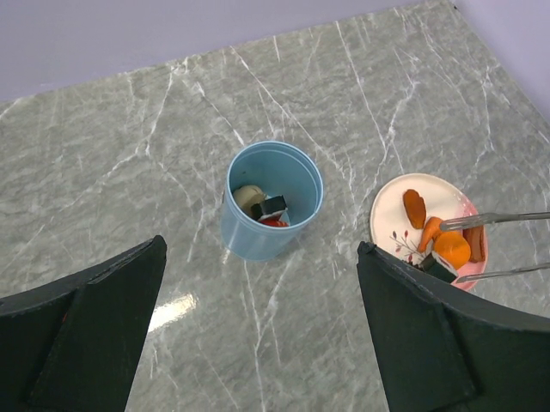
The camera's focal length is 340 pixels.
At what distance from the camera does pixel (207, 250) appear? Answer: 47.7 cm.
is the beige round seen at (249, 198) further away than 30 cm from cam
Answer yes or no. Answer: Yes.
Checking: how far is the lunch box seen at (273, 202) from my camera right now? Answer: 40.5 cm.
